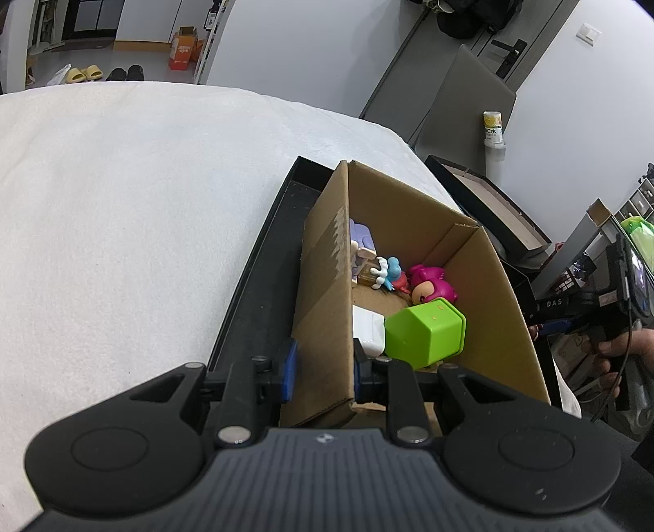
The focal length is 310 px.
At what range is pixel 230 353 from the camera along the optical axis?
0.638 feet

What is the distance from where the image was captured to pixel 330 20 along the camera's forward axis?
1.074 meters

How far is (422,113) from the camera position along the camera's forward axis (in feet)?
3.948

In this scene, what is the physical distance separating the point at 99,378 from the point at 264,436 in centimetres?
15.4

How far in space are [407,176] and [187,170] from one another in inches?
15.22

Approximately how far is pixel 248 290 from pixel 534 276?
28.33 inches

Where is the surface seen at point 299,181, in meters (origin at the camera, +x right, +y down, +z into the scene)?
(-0.030, -0.112, 0.360)

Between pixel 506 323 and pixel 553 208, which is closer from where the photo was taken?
pixel 506 323

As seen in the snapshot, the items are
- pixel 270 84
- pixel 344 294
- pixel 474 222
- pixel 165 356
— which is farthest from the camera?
pixel 270 84

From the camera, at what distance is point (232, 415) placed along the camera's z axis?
0.065 meters

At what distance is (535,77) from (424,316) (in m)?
1.139

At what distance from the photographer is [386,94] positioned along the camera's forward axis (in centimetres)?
139.9

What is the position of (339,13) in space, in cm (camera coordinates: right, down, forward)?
(7.2, -122.8, 105.0)

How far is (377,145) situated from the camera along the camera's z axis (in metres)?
0.575

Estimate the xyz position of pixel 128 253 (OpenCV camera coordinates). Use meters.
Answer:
(-0.157, -0.016, 0.209)

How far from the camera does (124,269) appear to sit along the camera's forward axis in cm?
19.9

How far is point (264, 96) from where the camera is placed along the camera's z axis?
522 mm

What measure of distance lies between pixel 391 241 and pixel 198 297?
180mm

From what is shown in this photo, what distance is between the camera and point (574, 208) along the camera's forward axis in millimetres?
707

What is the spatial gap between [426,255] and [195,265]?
21.7 cm

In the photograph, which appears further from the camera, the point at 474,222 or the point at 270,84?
the point at 270,84

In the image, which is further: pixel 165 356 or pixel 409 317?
pixel 409 317

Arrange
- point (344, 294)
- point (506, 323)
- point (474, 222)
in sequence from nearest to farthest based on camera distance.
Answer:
point (344, 294)
point (506, 323)
point (474, 222)
